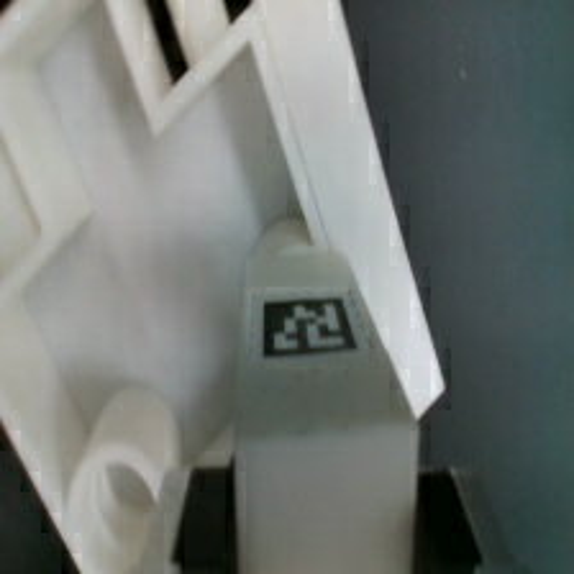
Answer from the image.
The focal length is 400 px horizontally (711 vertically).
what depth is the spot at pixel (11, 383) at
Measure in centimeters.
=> Its depth is about 12.9 cm.
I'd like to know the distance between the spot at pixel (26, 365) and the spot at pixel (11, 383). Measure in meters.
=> approx 0.009 m
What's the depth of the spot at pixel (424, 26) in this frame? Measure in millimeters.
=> Estimated at 146 mm.
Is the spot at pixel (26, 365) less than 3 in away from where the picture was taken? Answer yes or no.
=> no
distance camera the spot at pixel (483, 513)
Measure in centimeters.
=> It's 7.5 cm away.
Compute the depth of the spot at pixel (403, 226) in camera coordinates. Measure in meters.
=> About 0.157 m.
